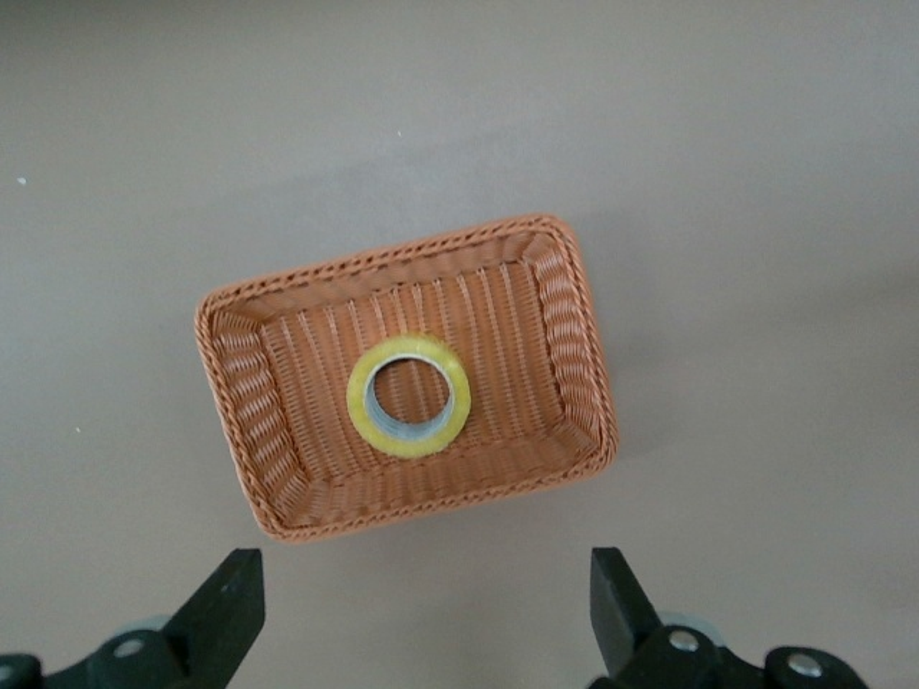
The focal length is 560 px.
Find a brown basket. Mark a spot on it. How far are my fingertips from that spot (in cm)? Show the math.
Where the fingertips would meet: at (429, 561), depth ~ 16.4 cm
Brown basket: at (498, 290), depth ~ 53.9 cm
Ahead = object depth - fingertip depth = 53.9 - 16.4 = 37.5 cm
Right of the fingertips ~ 4.4 cm
Down from the fingertips ~ -12.0 cm
Straight-line distance = sqrt(ahead**2 + right**2 + down**2) = sqrt(37.5**2 + 4.4**2 + (-12.0)**2) = 39.6 cm
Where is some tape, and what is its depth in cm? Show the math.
Pixel: (409, 441)
Opposite edges: (349, 416), (465, 377)
Apparent span = sqrt((465 - 349)**2 + (416 - 377)**2) = 122 px
Actual span ~ 10.9 cm
Distance = focal length * actual span / apparent span = 560 * 10.9 / 122 = 50.0 cm
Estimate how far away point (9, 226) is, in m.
0.53
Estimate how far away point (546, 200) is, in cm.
53.3
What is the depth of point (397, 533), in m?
0.58
